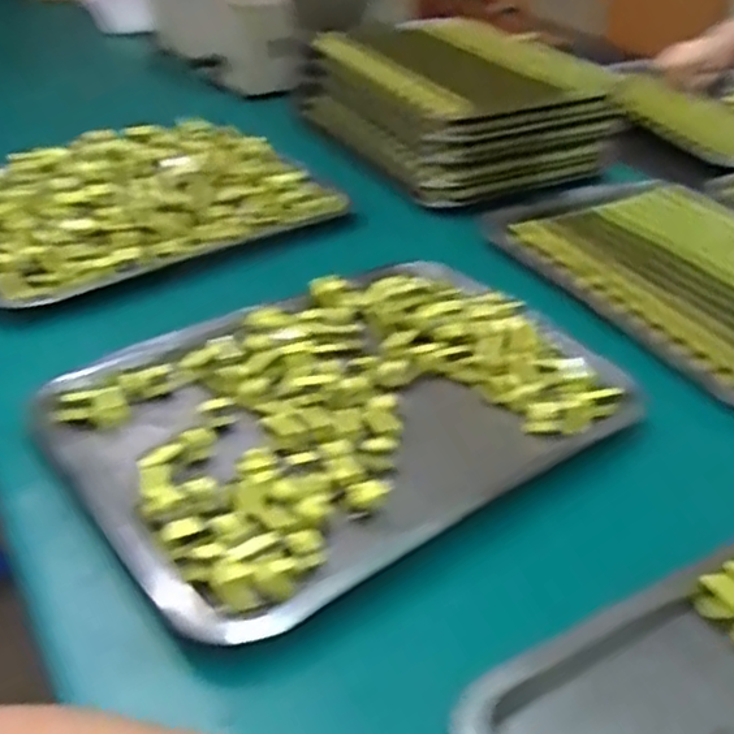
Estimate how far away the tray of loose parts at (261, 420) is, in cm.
60.8
